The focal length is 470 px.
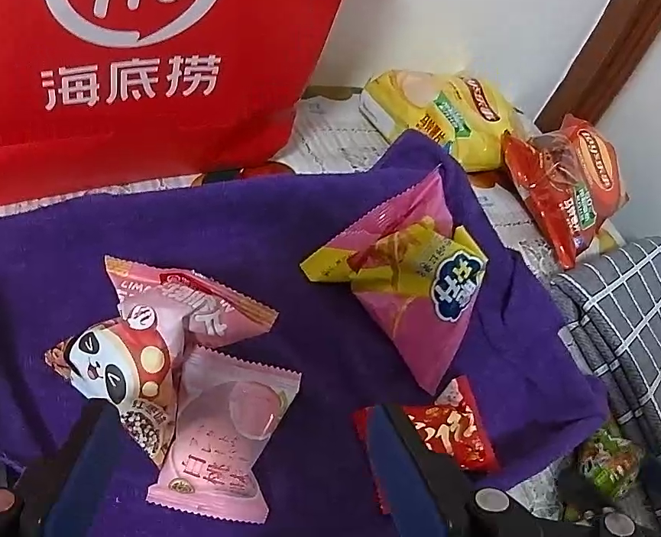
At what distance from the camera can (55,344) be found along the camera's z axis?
0.203 m

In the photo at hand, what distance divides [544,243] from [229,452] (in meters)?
0.326

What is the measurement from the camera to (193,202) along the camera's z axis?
0.252 m

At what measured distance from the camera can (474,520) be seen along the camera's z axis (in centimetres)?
7.4

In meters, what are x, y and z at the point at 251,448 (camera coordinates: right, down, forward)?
(-0.033, 0.078, 0.192)

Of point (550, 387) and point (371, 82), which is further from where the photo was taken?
point (371, 82)

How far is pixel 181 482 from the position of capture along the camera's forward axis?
17.9 centimetres

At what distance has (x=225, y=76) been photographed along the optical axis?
0.791ft

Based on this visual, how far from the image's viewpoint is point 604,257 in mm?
376

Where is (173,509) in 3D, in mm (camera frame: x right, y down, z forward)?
(-66, 107, 179)

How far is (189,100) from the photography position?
0.245 m

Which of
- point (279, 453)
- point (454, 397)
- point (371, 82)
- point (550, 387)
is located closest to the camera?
point (279, 453)

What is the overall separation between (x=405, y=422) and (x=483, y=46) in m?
0.491

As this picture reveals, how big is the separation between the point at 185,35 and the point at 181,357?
0.156 metres

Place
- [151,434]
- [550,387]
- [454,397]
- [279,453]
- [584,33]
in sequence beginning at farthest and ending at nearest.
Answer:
1. [584,33]
2. [550,387]
3. [454,397]
4. [279,453]
5. [151,434]

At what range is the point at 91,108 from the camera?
217 millimetres

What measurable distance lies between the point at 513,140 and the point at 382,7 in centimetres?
16.6

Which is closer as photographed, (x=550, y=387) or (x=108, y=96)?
(x=108, y=96)

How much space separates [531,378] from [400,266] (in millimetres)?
123

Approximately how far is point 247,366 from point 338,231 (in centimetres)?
12.5

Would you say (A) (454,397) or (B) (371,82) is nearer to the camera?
(A) (454,397)

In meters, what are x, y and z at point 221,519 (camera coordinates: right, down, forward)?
(-0.045, 0.112, 0.184)

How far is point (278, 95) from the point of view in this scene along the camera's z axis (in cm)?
27.3
